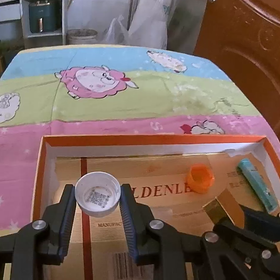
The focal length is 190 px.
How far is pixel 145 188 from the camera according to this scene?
0.172 m

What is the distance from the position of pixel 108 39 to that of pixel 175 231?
3.730 ft

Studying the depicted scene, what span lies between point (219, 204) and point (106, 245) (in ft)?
0.298

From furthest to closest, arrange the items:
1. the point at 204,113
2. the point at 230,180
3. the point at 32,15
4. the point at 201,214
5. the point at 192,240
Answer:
the point at 32,15, the point at 204,113, the point at 230,180, the point at 201,214, the point at 192,240

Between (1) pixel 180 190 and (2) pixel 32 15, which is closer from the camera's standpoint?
(1) pixel 180 190

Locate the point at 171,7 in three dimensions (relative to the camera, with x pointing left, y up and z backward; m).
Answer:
(-0.304, 0.995, -1.129)

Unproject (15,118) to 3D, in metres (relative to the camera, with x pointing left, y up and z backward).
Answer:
(0.157, 0.029, -0.194)

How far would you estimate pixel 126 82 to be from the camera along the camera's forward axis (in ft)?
0.968

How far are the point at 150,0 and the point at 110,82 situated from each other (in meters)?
1.210

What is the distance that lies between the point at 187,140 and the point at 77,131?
0.124m

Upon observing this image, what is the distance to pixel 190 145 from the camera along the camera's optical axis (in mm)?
202

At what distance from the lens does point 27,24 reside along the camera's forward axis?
1036 mm

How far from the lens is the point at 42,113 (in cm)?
21.1

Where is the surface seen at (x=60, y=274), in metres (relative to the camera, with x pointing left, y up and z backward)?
(0.053, -0.102, -0.101)

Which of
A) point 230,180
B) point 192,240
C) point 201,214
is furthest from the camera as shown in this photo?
point 230,180

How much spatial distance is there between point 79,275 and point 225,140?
0.208 m

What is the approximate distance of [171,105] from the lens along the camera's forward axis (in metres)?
0.278

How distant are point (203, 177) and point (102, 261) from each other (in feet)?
0.425

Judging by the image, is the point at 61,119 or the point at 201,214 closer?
the point at 201,214

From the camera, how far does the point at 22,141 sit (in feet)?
0.569

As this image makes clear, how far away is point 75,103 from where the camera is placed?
0.774ft

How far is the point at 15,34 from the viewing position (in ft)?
3.844

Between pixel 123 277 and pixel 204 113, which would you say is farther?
pixel 204 113
